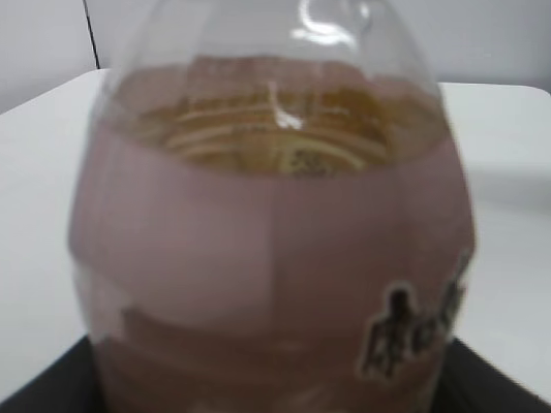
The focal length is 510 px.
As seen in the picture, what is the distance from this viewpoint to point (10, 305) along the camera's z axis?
28.2 centimetres

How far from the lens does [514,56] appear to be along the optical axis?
0.523m

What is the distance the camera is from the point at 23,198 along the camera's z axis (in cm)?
38.3

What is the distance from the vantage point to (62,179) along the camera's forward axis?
0.411m

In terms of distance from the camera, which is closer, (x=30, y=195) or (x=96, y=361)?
(x=96, y=361)

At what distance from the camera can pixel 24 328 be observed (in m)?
0.265

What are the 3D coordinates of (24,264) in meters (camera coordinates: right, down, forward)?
(-0.155, 0.036, 0.312)

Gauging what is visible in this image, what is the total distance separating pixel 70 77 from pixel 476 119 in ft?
1.746

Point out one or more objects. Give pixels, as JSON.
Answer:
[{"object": "bottle", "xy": [274, 259]}]

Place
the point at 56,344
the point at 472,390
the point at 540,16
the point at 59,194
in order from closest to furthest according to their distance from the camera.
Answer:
the point at 472,390, the point at 56,344, the point at 59,194, the point at 540,16

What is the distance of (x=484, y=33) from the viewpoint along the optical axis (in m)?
0.522

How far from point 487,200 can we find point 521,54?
0.809 feet

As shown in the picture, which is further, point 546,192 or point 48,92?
point 48,92

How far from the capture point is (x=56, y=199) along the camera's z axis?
1.250ft

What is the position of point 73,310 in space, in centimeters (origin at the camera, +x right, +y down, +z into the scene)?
(-11.0, 5.7, 27.8)

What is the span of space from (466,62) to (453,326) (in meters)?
0.373

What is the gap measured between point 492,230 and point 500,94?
9.86 inches

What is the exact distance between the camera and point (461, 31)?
0.528 m
